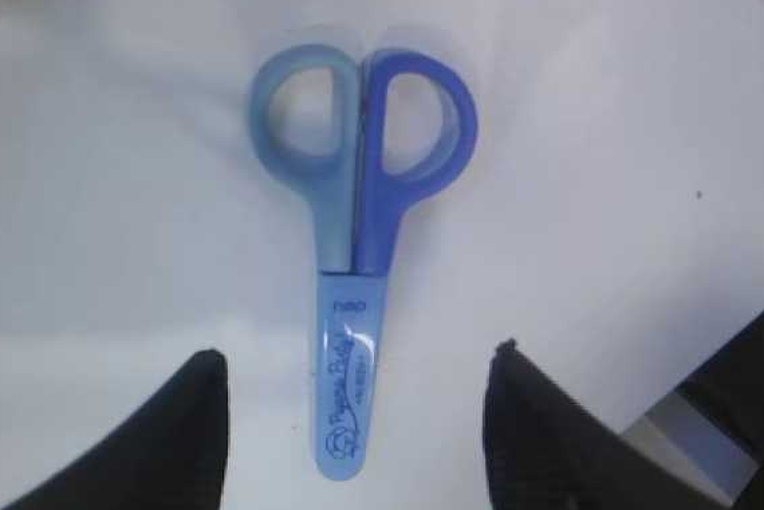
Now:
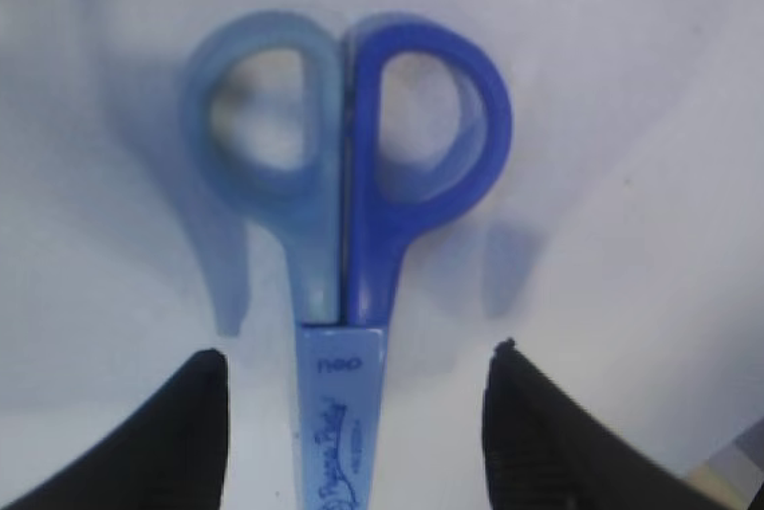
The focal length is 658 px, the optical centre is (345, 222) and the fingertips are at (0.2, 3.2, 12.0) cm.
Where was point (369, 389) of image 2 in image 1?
[372, 329]
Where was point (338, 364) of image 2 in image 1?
[348, 306]
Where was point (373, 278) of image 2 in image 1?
[378, 237]
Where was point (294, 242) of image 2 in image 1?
[319, 207]
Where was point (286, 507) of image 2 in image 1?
[300, 438]
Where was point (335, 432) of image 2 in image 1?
[344, 365]
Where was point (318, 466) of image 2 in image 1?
[329, 395]
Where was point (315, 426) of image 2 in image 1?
[329, 358]
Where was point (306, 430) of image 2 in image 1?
[321, 364]
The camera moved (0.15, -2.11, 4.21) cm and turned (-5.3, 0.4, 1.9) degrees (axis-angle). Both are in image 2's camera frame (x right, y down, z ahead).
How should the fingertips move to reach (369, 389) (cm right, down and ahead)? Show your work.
Match in image 1: (372, 329)
Lens distortion: small
Without the rotation = (372, 329) rotated by (5.3, -0.4, -1.9) degrees = (370, 266)
Disparity in y = 266 - 389 = -123 px
Pixels from centre = 266 - 222 = 44 px
Depth = (focal length * move down - pixels from centre * move ahead) / disparity = (658 * (-2.11) - 44 * 4.21) / (-123) = (-1388.38 - 185.24) / (-123) = -1573.62 / (-123) = 12.8 cm
Right of the camera = (x - centre x) * depth / focal length = (369 - 345) * 12.8 / 658 = 0.5 cm
Down from the camera = (y - centre y) * depth / focal length = (389 - 222) * 12.8 / 658 = 3.2 cm
From the fingertips = (right, down, depth) - fingertips = (0.5, 3.2, 12.8) - (0.2, 3.2, 12.0) = (0.3, 0.0, 0.8) cm
If I closed now, would that point be between the fingertips? maybe
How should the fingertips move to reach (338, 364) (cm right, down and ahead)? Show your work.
Match in image 1: (348, 306)
Lens distortion: small
Without the rotation = (348, 306) rotated by (5.3, -0.4, -1.9) degrees = (345, 245)
Disparity in y = 245 - 364 = -119 px
Pixels from centre = 245 - 222 = 23 px
Depth = (focal length * move down - pixels from centre * move ahead) / disparity = (658 * (-2.11) - 23 * 4.21) / (-119) = (-1388.38 - 96.83) / (-119) = -1485.21 / (-119) = 12.5 cm
Right of the camera = (x - centre x) * depth / focal length = (338 - 345) * 12.5 / 658 = -0.1 cm
Down from the camera = (y - centre y) * depth / focal length = (364 - 222) * 12.5 / 658 = 2.7 cm
From the fingertips = (right, down, depth) - fingertips = (-0.1, 2.7, 12.5) - (0.2, 3.2, 12.0) = (-0.3, -0.5, 0.5) cm
If I closed now, would that point be between the fingertips? maybe
